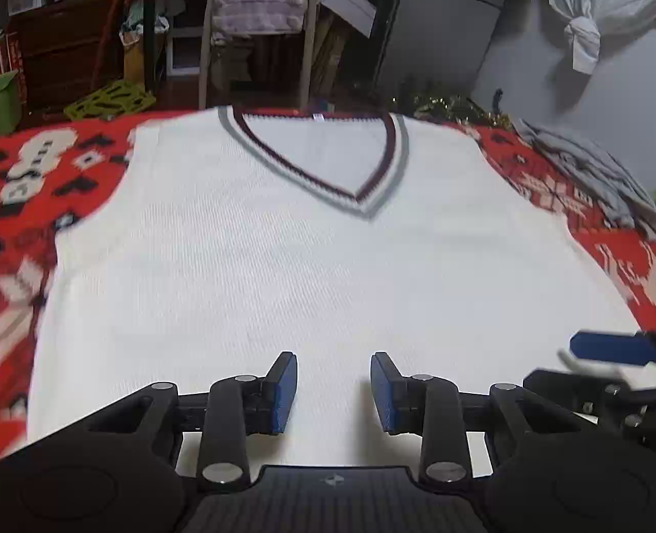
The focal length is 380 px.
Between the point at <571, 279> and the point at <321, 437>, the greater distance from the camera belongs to the point at <571, 279>.
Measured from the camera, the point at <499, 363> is 203 millimetres away.
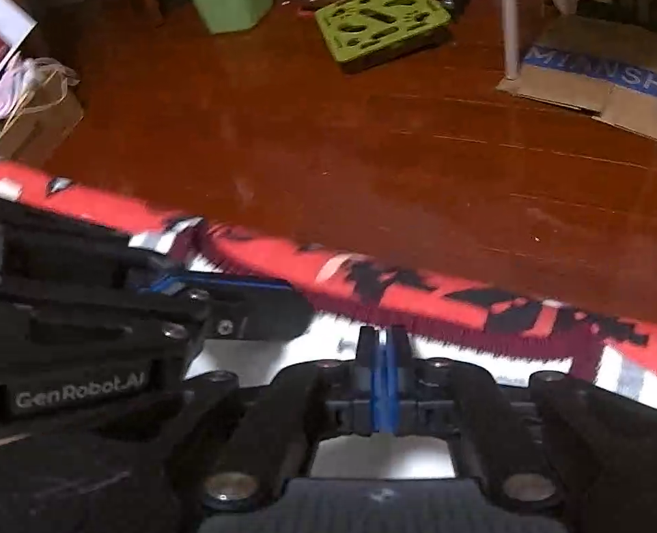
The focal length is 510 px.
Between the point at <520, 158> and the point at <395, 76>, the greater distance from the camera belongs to the point at <395, 76>.
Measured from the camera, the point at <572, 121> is 889 millimetres away.
